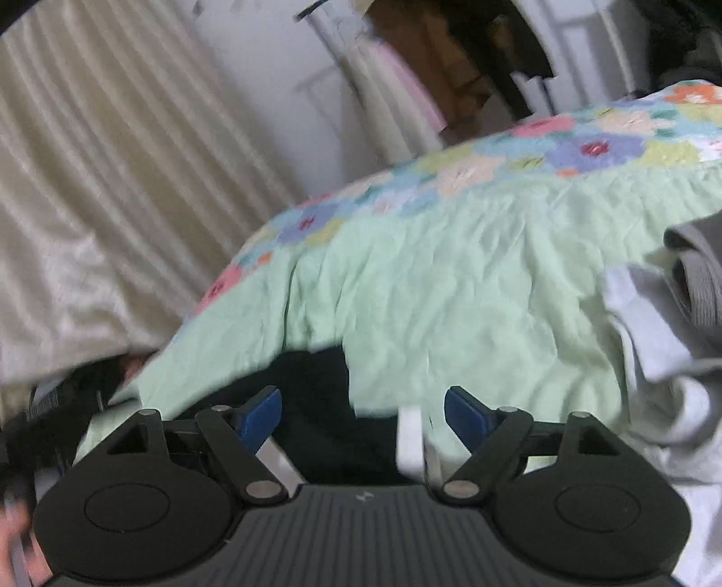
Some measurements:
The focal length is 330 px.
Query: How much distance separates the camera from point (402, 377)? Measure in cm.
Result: 26.2 cm
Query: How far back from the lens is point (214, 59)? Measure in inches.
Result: 42.7 in
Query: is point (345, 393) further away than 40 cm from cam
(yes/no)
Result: No
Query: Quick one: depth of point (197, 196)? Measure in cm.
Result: 104.3 cm
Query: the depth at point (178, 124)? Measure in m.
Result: 0.981 m
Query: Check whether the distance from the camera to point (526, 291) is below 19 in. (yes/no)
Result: Yes
